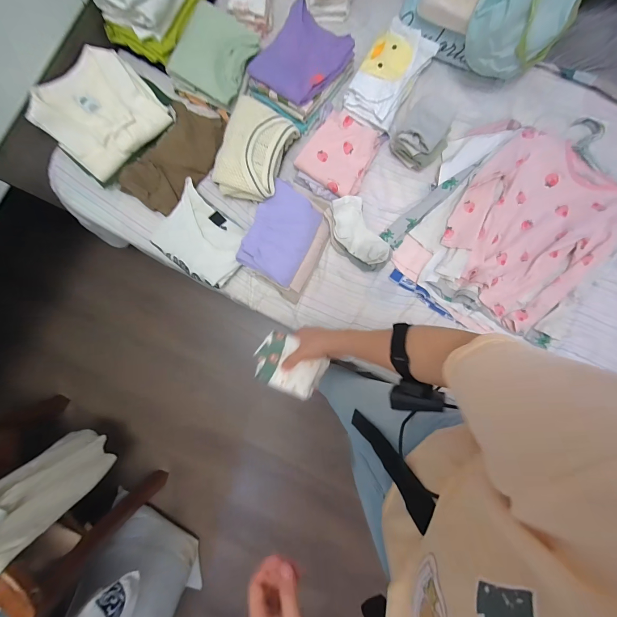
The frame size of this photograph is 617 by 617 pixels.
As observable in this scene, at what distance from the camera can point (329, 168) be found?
0.733m

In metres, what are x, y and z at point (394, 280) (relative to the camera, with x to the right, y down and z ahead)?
(0.214, -0.070, 0.768)

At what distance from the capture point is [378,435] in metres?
0.543

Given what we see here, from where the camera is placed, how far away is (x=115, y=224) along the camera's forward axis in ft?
2.580

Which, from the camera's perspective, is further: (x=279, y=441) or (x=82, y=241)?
(x=279, y=441)

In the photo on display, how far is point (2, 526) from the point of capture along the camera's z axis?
0.674 meters

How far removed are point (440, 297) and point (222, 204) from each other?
589 mm

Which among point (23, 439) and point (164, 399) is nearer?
point (23, 439)

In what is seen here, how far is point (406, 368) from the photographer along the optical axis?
39.4cm

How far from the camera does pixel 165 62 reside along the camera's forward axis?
0.717 metres

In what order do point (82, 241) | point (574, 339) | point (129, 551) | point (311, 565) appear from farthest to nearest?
1. point (311, 565)
2. point (82, 241)
3. point (129, 551)
4. point (574, 339)

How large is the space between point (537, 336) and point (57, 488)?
128.5 centimetres

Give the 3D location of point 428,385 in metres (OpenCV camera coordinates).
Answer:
(0.153, 0.098, 0.392)

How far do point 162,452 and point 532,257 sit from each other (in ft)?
4.836

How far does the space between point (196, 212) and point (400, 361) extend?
590mm

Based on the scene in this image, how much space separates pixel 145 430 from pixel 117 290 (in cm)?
60.3

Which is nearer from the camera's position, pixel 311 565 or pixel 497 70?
pixel 497 70

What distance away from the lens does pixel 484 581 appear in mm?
193

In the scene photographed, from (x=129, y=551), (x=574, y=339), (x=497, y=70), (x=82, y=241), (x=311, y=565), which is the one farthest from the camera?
(x=311, y=565)

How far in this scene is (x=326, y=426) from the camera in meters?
1.342

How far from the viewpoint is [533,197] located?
2.433ft

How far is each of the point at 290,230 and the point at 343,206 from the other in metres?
0.133

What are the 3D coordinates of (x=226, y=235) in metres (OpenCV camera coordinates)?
(-0.197, -0.177, 0.742)
